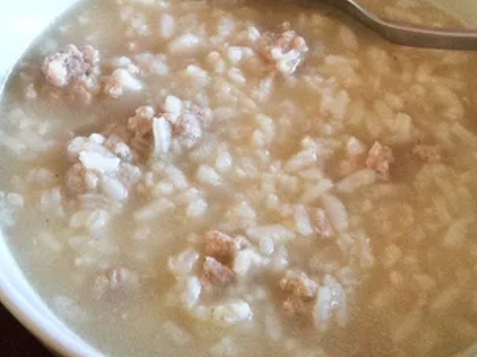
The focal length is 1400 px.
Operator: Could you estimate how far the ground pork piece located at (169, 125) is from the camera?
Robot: 0.376 meters.
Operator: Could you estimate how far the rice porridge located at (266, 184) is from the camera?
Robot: 0.369 meters.
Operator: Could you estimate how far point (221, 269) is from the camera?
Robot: 0.350 meters.
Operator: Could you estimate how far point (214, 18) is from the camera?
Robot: 0.406 meters.
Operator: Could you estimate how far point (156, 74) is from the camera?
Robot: 0.392 meters.
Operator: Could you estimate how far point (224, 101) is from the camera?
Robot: 0.387 meters.
